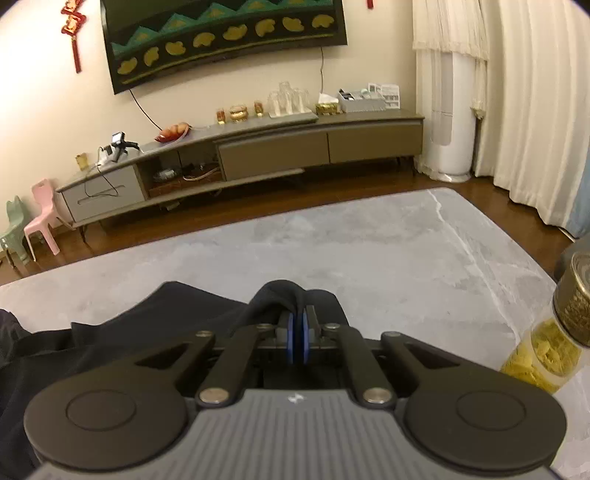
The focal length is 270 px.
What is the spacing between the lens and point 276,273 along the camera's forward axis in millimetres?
389

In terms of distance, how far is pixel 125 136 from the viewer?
58.55 inches

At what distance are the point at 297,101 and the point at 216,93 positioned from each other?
52.1 centimetres

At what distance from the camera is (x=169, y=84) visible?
1.358m

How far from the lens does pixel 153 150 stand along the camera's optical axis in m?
1.341

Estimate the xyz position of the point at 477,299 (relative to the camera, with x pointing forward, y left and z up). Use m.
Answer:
(0.297, -0.235, -0.059)

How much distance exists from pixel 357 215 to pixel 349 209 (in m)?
0.025

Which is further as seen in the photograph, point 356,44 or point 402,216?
point 356,44

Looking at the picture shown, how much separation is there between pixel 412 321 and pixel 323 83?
5.595 feet

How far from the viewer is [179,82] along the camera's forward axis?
4.473 ft

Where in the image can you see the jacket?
[154,314]

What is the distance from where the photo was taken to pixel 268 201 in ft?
5.107

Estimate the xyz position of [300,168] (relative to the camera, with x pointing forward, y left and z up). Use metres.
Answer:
(1.493, -0.025, 0.477)

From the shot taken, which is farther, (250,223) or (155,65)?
(155,65)

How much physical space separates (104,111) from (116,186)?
2.002 ft

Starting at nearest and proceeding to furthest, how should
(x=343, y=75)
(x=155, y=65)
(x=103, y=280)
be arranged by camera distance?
(x=103, y=280)
(x=155, y=65)
(x=343, y=75)

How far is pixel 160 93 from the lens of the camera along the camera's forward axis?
137.8 centimetres

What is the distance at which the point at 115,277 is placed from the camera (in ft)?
1.393
